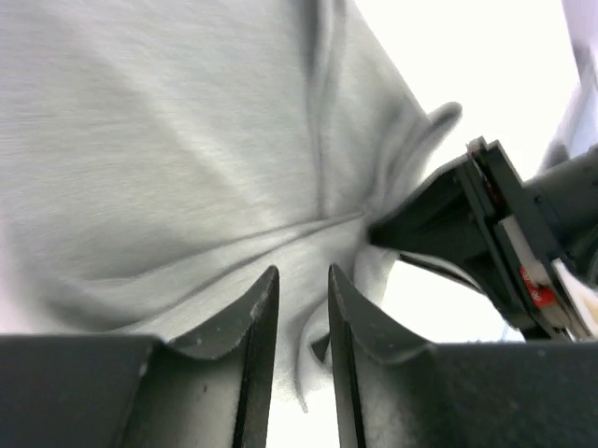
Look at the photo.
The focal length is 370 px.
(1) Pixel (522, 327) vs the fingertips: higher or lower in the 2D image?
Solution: Lower
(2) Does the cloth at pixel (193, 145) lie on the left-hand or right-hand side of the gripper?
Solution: Left
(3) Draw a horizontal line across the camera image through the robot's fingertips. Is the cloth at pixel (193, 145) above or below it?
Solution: Above
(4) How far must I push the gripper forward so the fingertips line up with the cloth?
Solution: 72mm
